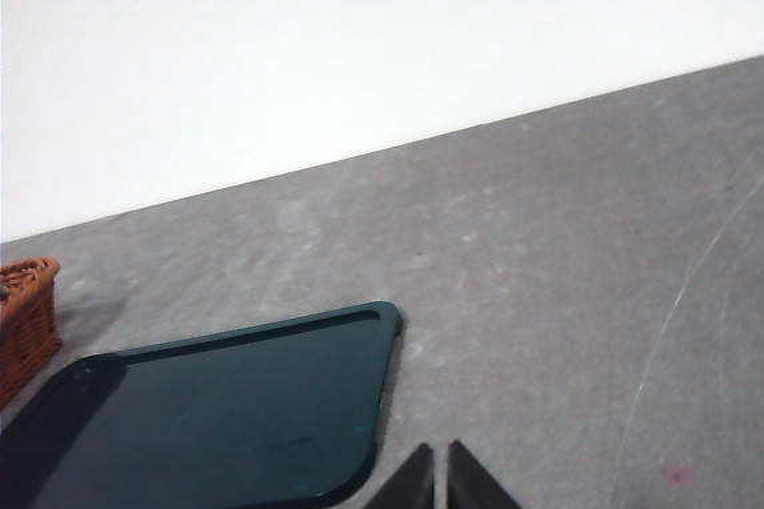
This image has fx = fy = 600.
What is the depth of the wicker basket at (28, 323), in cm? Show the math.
Real span ≈ 9.9 cm
Opposite edges: (30, 259), (30, 379)
Span in the image = 379 - 259 = 120 px
Depth = focal length × real span / span in the image = 600 × 9.9 / 120 = 49.5 cm
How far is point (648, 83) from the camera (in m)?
0.650
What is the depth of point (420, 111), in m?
0.684
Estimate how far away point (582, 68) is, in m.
0.650
